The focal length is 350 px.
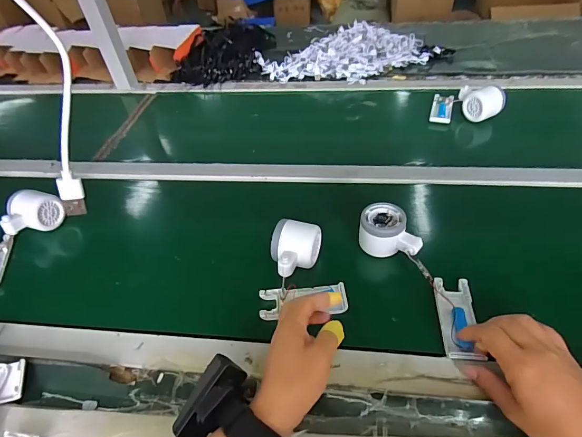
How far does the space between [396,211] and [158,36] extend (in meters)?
0.925

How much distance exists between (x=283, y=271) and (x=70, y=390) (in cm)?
26.2

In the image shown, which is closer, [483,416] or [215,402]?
[215,402]

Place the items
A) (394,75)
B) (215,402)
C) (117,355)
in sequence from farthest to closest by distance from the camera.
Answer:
(394,75)
(117,355)
(215,402)

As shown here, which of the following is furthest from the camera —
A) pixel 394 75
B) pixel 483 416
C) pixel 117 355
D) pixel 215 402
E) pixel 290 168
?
pixel 394 75

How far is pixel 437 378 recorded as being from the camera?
0.347 m

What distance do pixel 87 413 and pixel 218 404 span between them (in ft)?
0.555

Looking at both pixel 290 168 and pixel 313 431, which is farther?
pixel 290 168

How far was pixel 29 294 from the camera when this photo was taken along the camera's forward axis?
0.546 meters

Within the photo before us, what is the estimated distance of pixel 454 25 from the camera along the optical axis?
1058 millimetres

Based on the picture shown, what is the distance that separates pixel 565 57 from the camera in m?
0.926

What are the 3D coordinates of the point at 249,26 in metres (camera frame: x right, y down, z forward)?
(-0.123, -0.572, 1.114)

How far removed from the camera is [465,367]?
1.148ft

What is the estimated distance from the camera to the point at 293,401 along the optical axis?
0.277 meters

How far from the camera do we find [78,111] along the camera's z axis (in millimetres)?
999

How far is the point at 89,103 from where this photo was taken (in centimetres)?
101.3

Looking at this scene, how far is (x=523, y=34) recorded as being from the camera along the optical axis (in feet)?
3.339

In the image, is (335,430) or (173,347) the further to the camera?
(173,347)

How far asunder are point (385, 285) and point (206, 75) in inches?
28.82

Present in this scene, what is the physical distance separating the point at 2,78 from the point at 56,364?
3.541 feet

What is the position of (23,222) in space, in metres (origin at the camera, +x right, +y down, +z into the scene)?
(-0.407, 0.008, 0.544)

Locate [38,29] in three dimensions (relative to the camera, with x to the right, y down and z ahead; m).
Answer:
(-0.781, -0.578, 1.155)

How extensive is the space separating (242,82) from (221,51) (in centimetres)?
17.1
